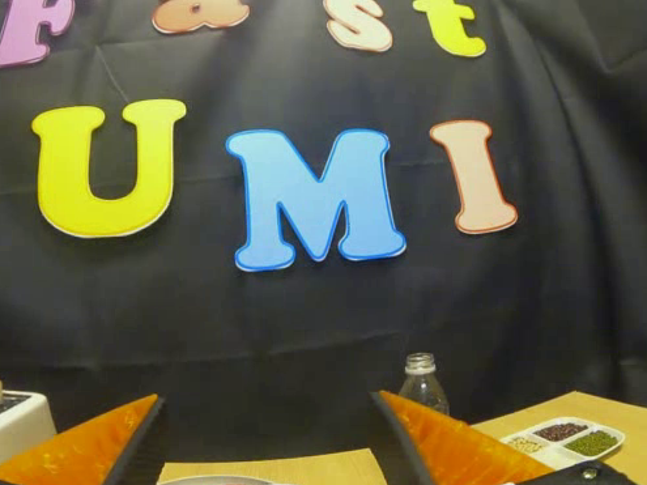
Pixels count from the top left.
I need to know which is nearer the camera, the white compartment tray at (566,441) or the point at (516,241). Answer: the white compartment tray at (566,441)
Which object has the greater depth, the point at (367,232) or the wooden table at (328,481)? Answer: the point at (367,232)
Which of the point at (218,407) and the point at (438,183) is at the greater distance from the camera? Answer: the point at (438,183)
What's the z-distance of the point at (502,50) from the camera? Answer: 982 mm
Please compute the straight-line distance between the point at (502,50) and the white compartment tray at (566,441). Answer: 1049 mm
